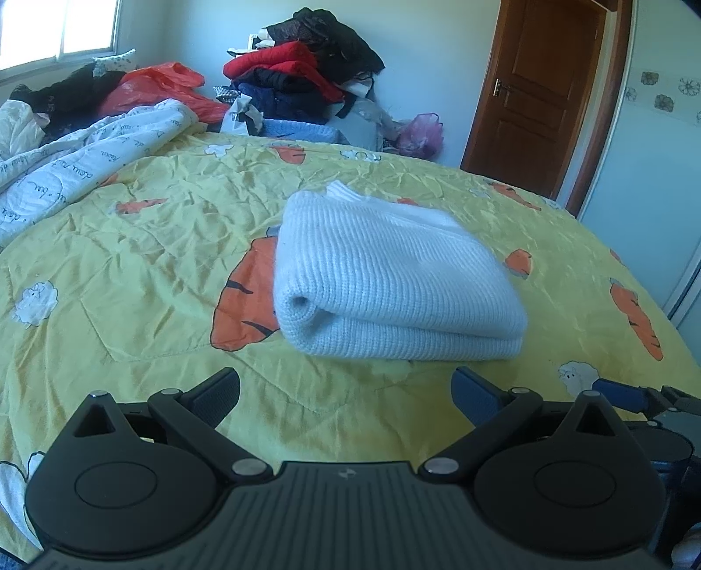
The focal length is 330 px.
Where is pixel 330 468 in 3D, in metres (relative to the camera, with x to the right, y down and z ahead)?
(-0.003, 0.036, 0.060)

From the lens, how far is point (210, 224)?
379mm

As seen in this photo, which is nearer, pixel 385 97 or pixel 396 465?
pixel 396 465

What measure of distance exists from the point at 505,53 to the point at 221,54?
215.6 centimetres

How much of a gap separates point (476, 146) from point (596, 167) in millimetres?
1161

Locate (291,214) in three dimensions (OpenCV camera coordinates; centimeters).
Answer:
(-5.5, -8.0, 32.5)

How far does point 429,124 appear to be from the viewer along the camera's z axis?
1889 millimetres

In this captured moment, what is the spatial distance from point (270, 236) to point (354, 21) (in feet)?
7.605

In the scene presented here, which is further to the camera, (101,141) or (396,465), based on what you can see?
(101,141)

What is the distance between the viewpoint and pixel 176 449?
6.1 centimetres

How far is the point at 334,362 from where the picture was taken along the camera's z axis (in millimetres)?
253

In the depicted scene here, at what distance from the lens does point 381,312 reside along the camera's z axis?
8.92 inches

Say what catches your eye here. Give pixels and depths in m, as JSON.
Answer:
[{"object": "folded white sweater", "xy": [390, 285], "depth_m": 0.228}, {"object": "orange plastic bag", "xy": [162, 87], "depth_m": 0.747}]

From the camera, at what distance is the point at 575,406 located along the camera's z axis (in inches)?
2.88

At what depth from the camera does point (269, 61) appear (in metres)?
1.420

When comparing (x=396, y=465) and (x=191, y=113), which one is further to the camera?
(x=191, y=113)

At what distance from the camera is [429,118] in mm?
1872

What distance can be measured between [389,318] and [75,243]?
1.257 ft
